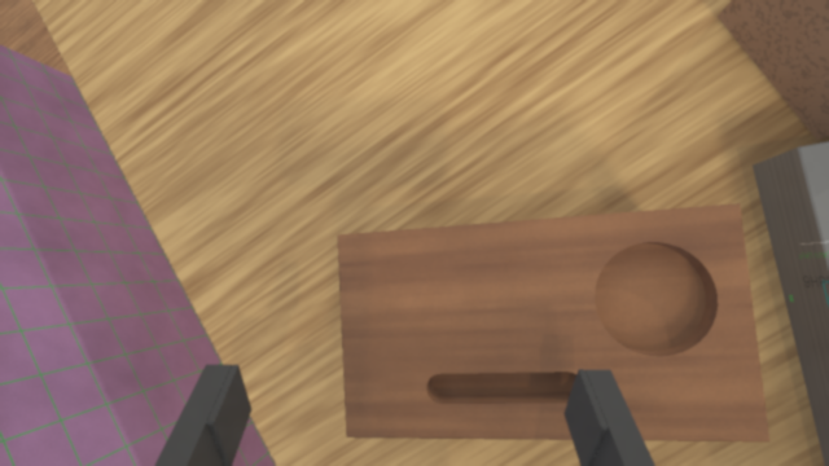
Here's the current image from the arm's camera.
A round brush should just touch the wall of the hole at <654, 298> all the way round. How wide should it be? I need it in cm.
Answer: ~3.2 cm
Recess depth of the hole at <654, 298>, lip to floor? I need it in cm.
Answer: ~0.7 cm
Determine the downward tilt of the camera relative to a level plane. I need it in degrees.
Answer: ~79°
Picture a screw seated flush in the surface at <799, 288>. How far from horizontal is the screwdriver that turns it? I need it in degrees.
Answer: ~0°
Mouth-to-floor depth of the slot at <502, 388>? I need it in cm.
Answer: ~0.9 cm
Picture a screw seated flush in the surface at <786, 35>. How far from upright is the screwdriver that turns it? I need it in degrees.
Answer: ~90°
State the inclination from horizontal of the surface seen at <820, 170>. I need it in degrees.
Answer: ~0°
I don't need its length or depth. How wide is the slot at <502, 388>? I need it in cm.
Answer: ~0.9 cm
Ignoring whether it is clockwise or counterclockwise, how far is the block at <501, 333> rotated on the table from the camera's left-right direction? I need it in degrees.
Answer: ~4°
